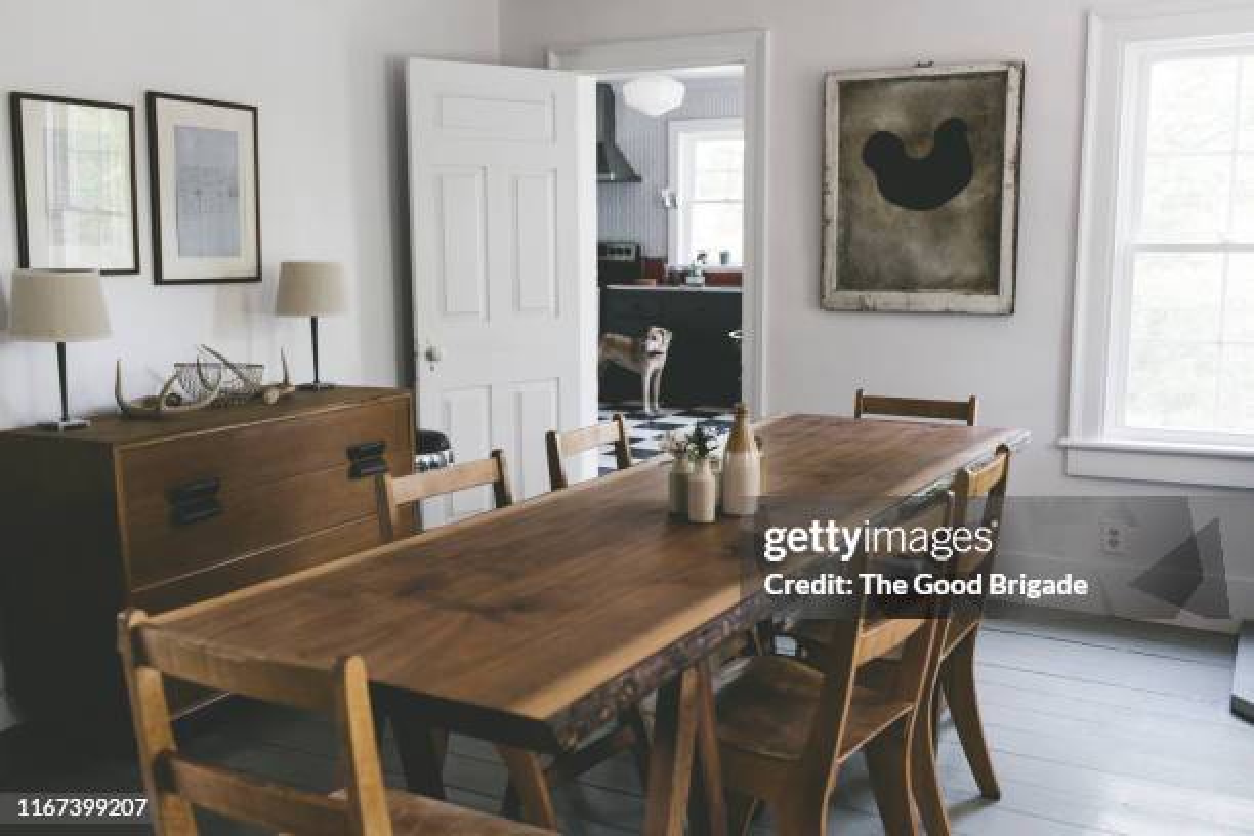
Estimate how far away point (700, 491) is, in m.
2.605
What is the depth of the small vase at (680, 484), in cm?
265.6
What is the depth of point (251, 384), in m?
3.997
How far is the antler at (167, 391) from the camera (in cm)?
366.1
